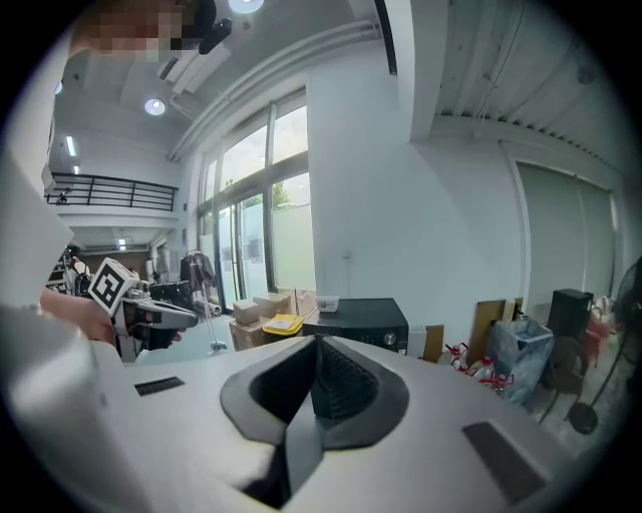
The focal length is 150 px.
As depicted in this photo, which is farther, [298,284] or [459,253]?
[298,284]

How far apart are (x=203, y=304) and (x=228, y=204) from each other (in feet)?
7.660

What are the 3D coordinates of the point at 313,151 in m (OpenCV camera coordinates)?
(-0.106, -1.307, 1.642)

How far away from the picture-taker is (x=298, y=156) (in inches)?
79.68

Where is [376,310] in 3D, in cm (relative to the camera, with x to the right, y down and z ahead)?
(36.9, 35.9, 95.2)

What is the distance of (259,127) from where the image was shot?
7.836 ft

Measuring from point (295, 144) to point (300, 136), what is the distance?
15.9cm

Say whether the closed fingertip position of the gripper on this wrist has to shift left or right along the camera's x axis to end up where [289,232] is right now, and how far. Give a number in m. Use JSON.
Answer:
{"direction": "left", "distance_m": 0.470}

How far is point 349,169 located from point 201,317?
12.244ft

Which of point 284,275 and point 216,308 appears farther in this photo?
point 216,308

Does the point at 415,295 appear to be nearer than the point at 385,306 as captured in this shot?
No

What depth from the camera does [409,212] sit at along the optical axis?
4.240ft

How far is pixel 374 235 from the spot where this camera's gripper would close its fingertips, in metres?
1.454

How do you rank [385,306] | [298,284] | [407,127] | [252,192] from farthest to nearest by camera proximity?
[252,192], [298,284], [407,127], [385,306]

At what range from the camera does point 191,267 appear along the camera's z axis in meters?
2.454

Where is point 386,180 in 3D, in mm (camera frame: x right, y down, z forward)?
(651, -768, 1353)

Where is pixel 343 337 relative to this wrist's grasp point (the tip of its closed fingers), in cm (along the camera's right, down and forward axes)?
(12.4, 38.3, 65.0)

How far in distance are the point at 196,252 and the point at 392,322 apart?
353.0cm

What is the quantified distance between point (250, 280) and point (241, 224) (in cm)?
104.3

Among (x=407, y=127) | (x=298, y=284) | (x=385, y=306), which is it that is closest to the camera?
(x=385, y=306)

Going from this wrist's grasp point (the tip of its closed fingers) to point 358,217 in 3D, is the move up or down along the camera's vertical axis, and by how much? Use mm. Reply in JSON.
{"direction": "up", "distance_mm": 454}

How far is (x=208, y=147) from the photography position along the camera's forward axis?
3.014 meters

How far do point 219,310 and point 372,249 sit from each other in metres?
3.204

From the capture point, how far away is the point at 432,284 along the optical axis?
1234 mm

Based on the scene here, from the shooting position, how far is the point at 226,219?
108.23 inches

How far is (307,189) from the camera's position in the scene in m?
2.040

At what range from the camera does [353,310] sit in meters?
0.997
